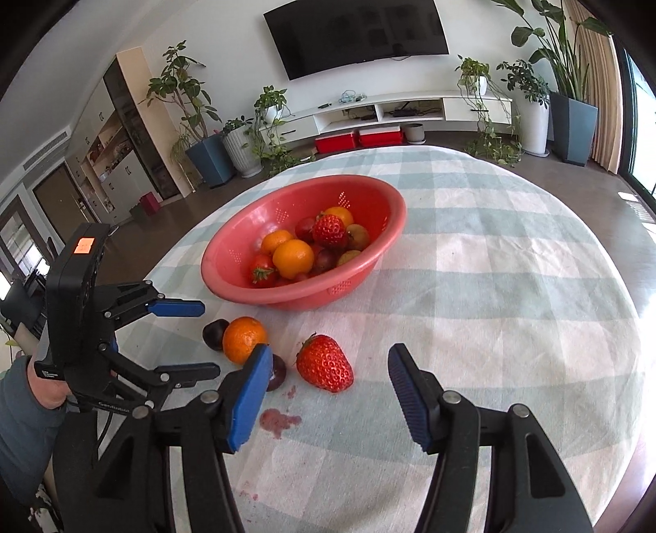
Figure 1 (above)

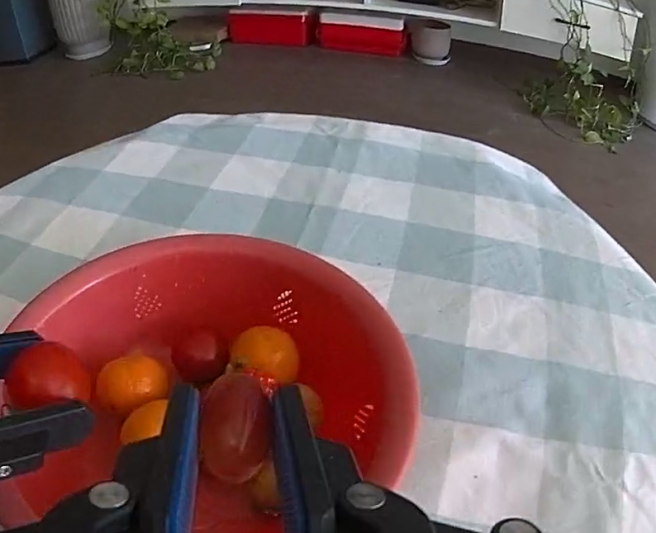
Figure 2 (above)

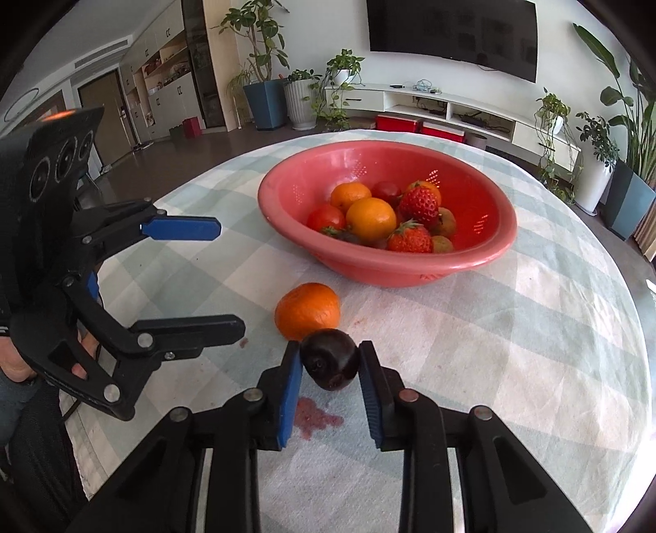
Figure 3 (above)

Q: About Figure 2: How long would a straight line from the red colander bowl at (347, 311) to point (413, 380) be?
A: 51 mm.
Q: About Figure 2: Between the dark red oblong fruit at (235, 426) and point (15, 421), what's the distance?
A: 67 mm.
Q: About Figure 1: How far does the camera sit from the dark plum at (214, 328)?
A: 212 mm.
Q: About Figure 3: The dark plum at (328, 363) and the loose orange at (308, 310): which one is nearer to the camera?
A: The dark plum.
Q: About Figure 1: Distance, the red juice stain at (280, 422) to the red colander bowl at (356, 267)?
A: 118 mm.
